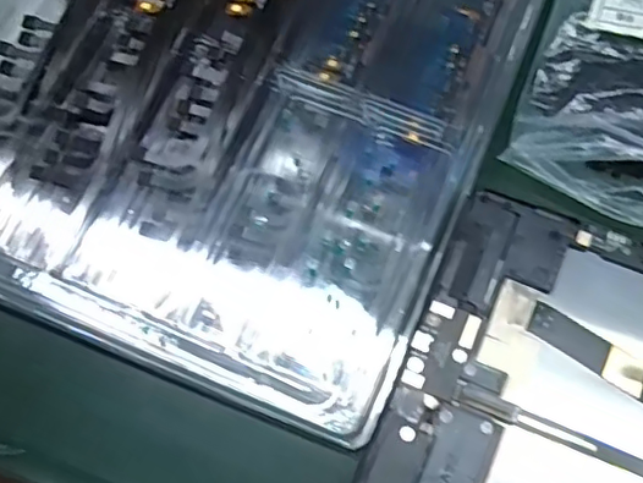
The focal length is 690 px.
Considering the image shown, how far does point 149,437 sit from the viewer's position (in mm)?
304

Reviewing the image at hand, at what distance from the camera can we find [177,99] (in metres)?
0.31

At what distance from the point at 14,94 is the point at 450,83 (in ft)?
0.64

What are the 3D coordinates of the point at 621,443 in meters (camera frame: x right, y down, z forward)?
(0.115, 0.077, 0.254)

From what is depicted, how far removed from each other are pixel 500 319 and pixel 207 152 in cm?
14.3

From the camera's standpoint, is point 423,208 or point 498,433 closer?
point 498,433

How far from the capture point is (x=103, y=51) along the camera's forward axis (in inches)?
12.73

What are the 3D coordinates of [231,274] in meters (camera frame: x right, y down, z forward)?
(-0.037, 0.014, 0.298)

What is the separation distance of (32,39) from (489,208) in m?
0.22

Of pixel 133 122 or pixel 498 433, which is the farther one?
pixel 133 122

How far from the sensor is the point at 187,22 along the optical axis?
12.61 inches

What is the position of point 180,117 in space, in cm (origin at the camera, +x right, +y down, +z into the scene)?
(-6.0, -5.3, 30.7)

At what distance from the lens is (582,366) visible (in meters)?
0.27

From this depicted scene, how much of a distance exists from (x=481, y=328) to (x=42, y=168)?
0.20 meters

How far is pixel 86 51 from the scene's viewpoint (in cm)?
32.1

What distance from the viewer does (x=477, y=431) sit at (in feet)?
0.85

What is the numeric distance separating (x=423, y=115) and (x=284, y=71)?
6.5 cm

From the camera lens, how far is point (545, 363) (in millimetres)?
269

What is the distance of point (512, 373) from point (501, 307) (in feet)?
0.09

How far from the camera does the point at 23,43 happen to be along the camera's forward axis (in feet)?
1.07

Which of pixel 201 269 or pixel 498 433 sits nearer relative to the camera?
pixel 498 433
